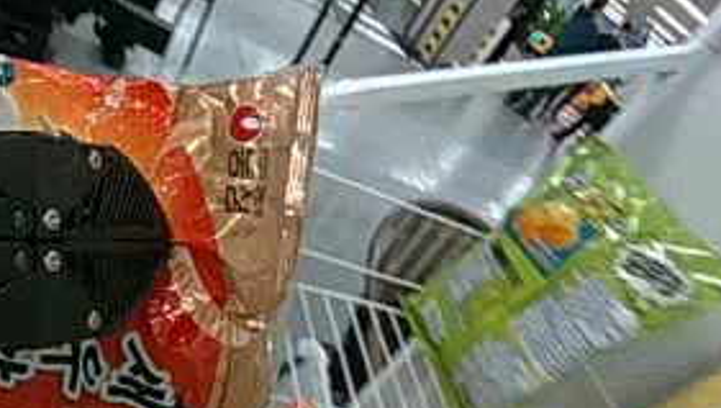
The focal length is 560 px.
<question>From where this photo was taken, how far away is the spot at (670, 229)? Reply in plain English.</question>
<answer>Relative to the camera, the spot at (670, 229) sits at a depth of 37.4 cm.</answer>
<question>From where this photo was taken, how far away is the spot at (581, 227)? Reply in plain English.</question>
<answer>Relative to the camera, the spot at (581, 227) sits at a depth of 41.0 cm.</answer>
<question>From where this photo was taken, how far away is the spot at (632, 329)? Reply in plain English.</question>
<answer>Relative to the camera, the spot at (632, 329) sits at a depth of 35.1 cm.</answer>
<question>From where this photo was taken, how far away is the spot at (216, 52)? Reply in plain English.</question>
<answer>Relative to the camera, the spot at (216, 52) sits at a depth of 340.7 cm.</answer>
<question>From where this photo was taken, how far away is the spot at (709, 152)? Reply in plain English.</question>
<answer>Relative to the camera, the spot at (709, 152) sits at a depth of 42.3 cm.</answer>
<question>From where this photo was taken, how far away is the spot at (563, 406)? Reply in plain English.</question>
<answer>Relative to the camera, the spot at (563, 406) sits at a depth of 40.2 cm.</answer>
